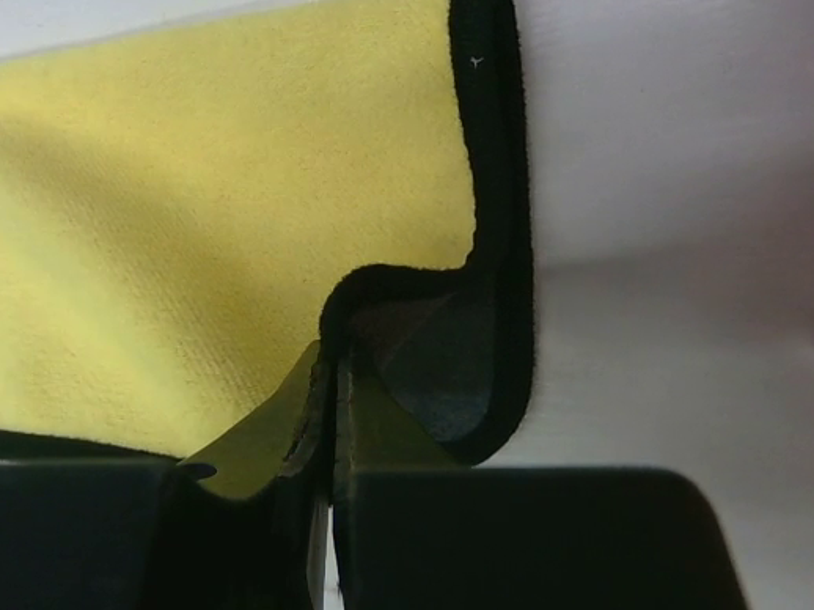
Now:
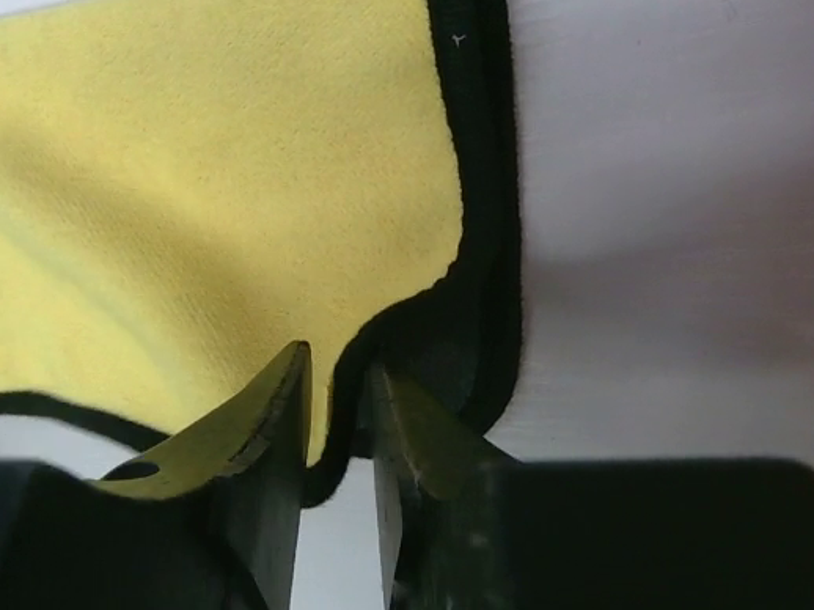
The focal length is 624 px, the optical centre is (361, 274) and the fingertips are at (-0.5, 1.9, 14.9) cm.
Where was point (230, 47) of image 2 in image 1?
[261, 72]
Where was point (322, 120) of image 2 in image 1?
[345, 141]
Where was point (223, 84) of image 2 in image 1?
[252, 107]
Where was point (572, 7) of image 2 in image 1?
[581, 38]
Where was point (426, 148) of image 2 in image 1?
[443, 168]
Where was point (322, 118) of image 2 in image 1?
[345, 140]
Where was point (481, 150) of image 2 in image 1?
[495, 168]
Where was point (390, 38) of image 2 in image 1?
[413, 62]
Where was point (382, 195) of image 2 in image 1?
[398, 214]
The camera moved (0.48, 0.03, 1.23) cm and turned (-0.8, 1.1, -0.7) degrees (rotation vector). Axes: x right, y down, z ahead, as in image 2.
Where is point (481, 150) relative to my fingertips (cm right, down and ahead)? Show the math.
Same point in image 1: (495, 168)
Lens distortion: small, but the point shifts too little to triangulate reliably
Depth by eye ≈ 14.6 cm
Right of the camera = (x − centre x) × depth / focal length = (481 − 361) × 14.6 / 624 = 2.8 cm
Down from the camera = (y − centre y) × depth / focal length = (150 − 274) × 14.6 / 624 = -2.9 cm
From the fingertips = (right, down, depth) − fingertips = (2.8, -2.9, 14.6) − (-0.5, 1.9, 14.9) = (3.3, -4.8, -0.3) cm
Between the fingers? no
